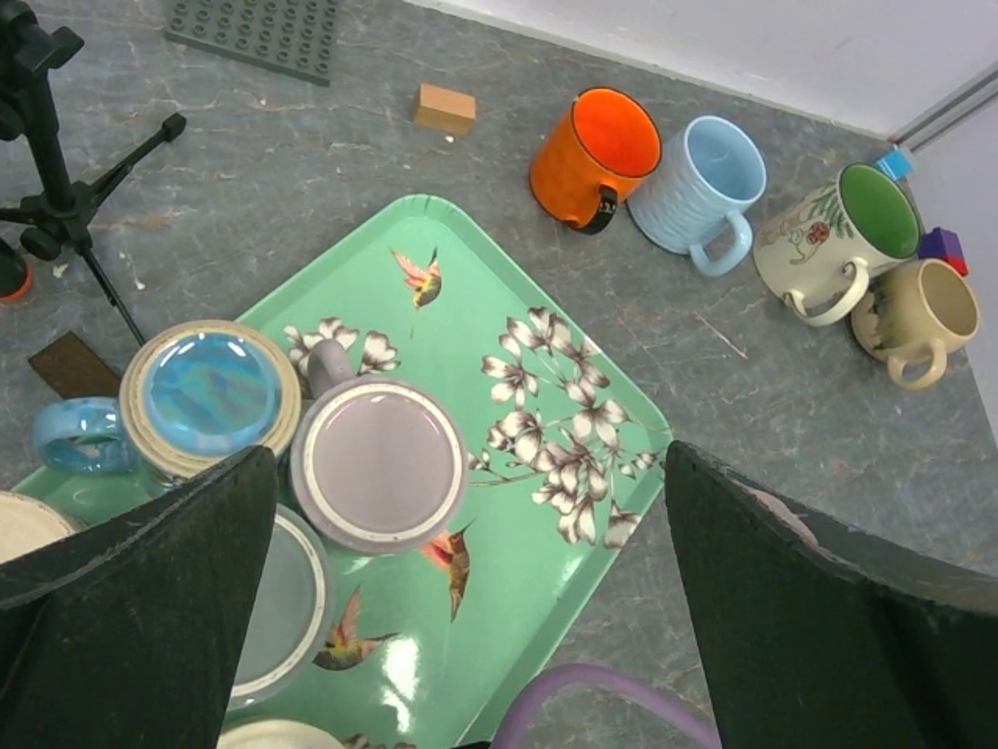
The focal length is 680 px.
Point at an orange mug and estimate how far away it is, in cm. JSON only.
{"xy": [596, 156], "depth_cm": 57.1}
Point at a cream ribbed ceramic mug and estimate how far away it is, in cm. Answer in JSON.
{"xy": [919, 312], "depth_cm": 63.3}
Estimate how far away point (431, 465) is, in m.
0.389
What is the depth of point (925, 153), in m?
0.884
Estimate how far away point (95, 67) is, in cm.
48.6
